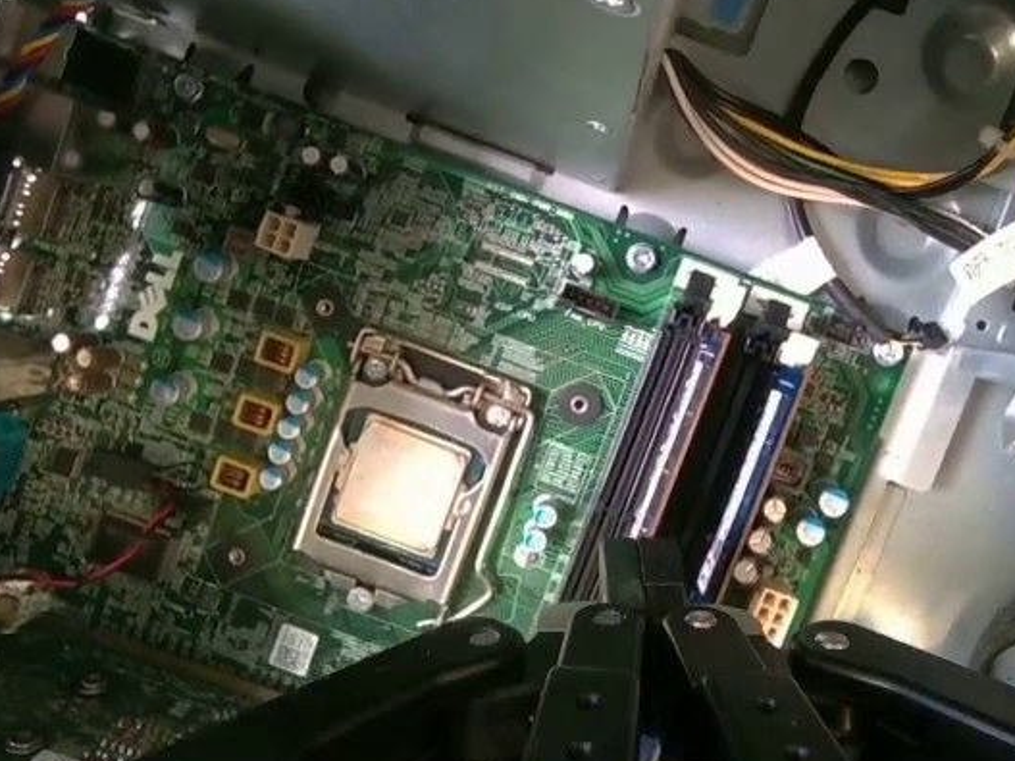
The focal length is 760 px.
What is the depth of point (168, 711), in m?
0.19
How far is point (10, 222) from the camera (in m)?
0.21
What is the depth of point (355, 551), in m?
0.21
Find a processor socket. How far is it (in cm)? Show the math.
Pixel: (432, 432)
Edge pixels: (378, 587), (454, 358)
Size in the image = sqrt((454 - 378)^2 + (587 - 358)^2) = 241 px
True size: about 6.7 cm
Depth = focal length * true size / size in the image = 760 * 6.7 / 241 = 21.1 cm
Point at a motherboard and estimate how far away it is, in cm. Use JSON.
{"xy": [368, 384], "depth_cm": 20.8}
